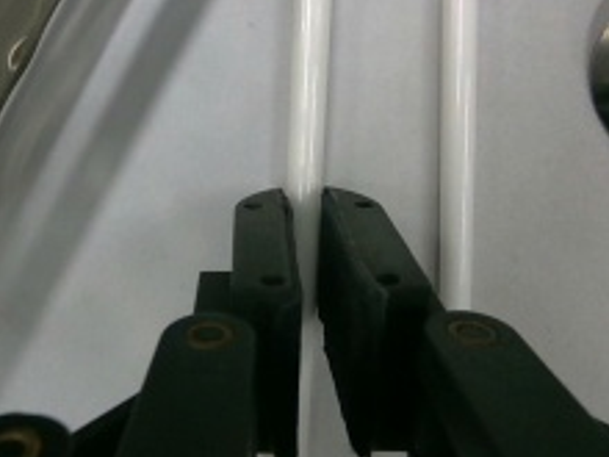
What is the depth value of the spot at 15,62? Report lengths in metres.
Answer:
about 0.099 m
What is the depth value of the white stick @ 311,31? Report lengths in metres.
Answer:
about 0.110 m
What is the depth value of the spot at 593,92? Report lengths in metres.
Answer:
about 0.114 m
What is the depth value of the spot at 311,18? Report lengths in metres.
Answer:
about 0.110 m
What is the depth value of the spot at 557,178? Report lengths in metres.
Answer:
about 0.115 m
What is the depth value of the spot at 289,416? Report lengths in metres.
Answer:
about 0.074 m
